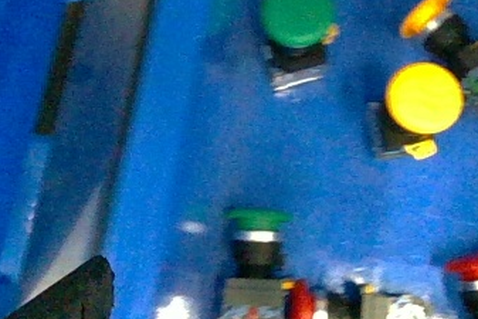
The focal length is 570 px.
Prompt: From this camera angle, which side of the yellow button located at 424,97 should you avoid searching to find the red button located at 301,301: left or right?
Response: right

Prompt: Is pulling the yellow button located at 424,97 to the right in the photo a way to move it away from the red button located at 301,301?
Response: yes

